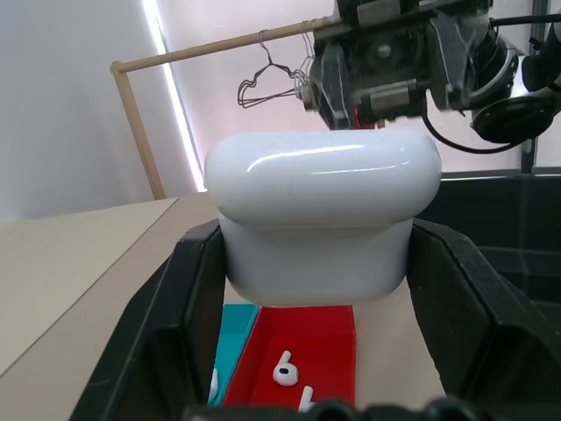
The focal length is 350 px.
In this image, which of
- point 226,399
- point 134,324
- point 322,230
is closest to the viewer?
point 134,324

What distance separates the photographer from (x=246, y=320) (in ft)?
0.96

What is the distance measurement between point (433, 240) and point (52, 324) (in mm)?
424

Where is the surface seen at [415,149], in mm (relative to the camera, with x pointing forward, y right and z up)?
(74, 29, 14)

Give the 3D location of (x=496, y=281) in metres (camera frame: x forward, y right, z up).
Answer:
(0.065, 0.041, -0.013)

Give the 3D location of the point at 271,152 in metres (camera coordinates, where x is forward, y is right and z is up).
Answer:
(0.075, -0.002, 0.013)

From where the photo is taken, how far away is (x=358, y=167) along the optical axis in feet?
0.24

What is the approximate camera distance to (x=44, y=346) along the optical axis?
339 mm

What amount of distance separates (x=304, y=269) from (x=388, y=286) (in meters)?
0.02

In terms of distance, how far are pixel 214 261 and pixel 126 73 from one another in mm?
1318

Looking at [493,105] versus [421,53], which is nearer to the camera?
[421,53]

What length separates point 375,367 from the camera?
0.788 feet

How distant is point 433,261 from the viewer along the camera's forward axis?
0.08 meters

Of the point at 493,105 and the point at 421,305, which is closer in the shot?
the point at 421,305

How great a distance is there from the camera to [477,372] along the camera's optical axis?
0.07 meters

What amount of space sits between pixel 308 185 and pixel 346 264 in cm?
2.7

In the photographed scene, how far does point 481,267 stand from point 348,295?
0.03 metres

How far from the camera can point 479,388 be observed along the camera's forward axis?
6.6cm

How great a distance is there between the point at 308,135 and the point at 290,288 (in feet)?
0.14

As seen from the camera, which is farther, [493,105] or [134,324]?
[493,105]

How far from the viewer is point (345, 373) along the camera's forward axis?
240 mm

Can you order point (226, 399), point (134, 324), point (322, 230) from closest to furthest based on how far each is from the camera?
point (134, 324), point (322, 230), point (226, 399)

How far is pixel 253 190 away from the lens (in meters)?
0.07
